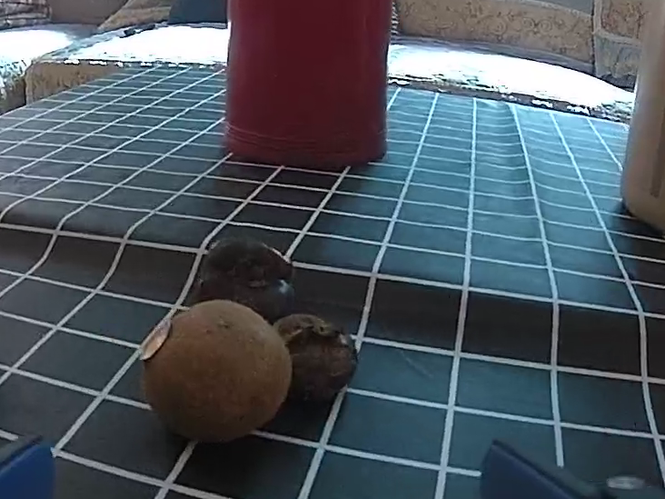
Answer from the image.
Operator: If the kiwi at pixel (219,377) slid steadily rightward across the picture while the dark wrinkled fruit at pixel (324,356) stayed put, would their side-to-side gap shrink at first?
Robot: Yes
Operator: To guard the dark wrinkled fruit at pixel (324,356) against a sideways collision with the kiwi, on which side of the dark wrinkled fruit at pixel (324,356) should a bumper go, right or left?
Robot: Left
